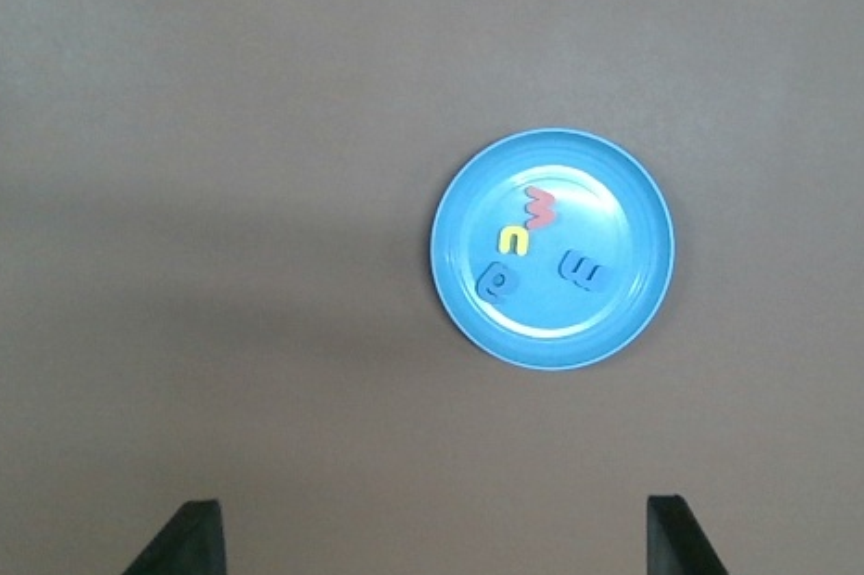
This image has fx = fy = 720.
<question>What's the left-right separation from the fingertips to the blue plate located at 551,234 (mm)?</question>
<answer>Right: 71 millimetres</answer>
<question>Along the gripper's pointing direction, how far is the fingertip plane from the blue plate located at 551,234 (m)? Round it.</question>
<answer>0.44 metres</answer>
